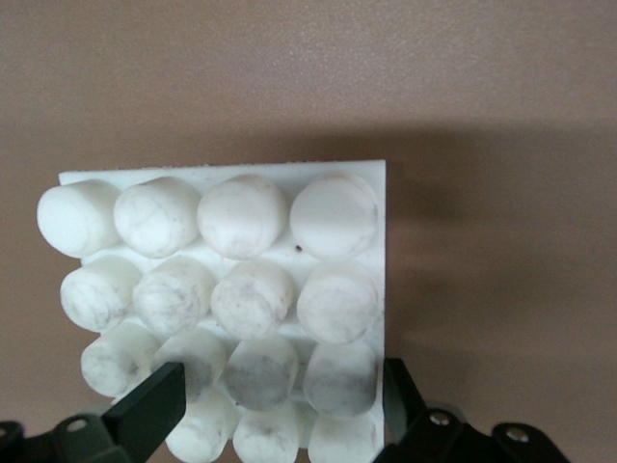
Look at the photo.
distance from camera to pixel (308, 114) (m) = 0.13
Euclidean distance pixel (308, 114) to pixel (188, 360) (m) = 0.10
pixel (389, 334) camera depth (m) = 0.15
viewer distance to pixel (95, 203) (m) = 0.13
range pixel (480, 54) to pixel (37, 394) (m) = 0.27
depth reading for pixel (37, 394) (m) = 0.21
dist pixel (173, 366) to pixel (389, 334) (m) = 0.09
